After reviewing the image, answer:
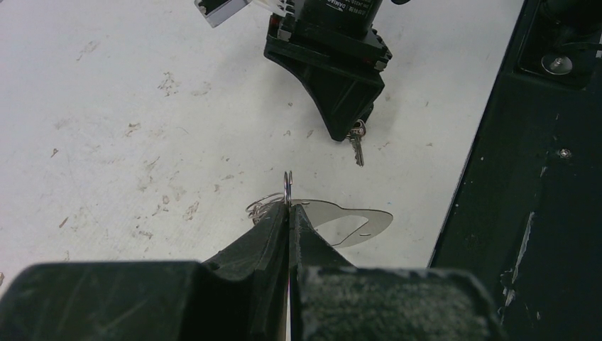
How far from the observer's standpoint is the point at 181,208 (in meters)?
0.32

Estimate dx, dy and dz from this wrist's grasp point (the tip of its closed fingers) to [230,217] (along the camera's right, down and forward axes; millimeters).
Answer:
(-64, 26, 157)

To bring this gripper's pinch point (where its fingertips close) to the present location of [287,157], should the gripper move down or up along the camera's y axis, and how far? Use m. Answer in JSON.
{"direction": "up", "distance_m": 0.035}

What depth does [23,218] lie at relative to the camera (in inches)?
12.91

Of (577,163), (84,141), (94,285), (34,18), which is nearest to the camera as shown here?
(94,285)

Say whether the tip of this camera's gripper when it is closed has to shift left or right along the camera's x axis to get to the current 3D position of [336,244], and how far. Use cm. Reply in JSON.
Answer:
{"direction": "right", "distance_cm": 3.9}

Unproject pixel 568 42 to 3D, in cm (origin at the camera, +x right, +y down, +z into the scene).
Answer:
(29.7, -14.5, 33.5)

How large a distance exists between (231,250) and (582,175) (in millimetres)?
351

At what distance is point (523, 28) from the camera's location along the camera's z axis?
0.36m

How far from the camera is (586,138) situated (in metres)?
0.30

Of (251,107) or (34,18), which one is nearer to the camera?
(251,107)

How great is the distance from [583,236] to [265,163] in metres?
0.30

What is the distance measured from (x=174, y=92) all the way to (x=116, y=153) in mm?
97

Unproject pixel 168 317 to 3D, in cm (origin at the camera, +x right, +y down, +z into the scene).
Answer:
(-1.3, 1.4, 3.0)

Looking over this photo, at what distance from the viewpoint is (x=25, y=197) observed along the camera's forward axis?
337 mm

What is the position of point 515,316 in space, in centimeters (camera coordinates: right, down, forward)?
(17.9, 11.7, 25.0)

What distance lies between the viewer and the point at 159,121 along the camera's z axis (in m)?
0.36

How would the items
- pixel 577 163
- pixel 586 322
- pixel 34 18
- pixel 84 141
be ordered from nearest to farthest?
1. pixel 586 322
2. pixel 577 163
3. pixel 84 141
4. pixel 34 18

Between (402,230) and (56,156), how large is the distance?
0.39 m

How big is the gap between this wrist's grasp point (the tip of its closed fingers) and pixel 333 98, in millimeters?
157

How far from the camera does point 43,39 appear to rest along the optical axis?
1.415ft

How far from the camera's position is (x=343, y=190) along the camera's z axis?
1.004ft

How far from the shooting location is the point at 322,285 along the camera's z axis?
1.25 inches

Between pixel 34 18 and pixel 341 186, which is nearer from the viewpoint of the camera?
pixel 341 186

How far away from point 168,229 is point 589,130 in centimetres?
43.4

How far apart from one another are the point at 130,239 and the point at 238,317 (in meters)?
0.30
